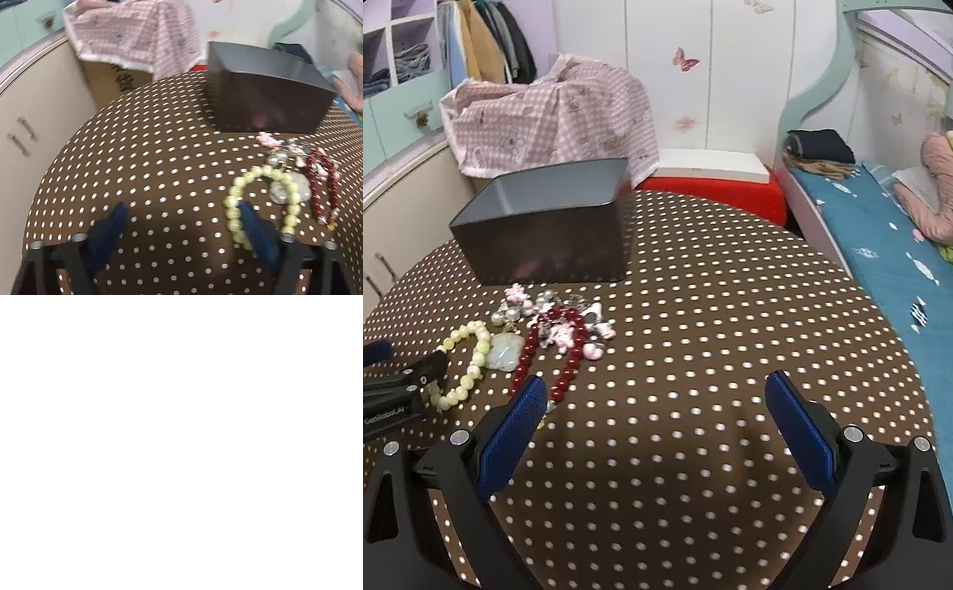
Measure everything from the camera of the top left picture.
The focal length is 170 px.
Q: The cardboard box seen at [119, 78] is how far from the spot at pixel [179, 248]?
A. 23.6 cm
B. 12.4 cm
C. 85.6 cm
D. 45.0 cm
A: C
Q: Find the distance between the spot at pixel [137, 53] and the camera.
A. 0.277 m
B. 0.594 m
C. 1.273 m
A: B
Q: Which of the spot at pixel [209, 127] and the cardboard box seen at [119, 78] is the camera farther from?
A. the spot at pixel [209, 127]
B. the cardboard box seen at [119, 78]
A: B
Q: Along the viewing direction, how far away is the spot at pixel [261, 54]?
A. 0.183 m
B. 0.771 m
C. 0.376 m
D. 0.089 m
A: A
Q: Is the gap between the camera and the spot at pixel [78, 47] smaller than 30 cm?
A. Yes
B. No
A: B
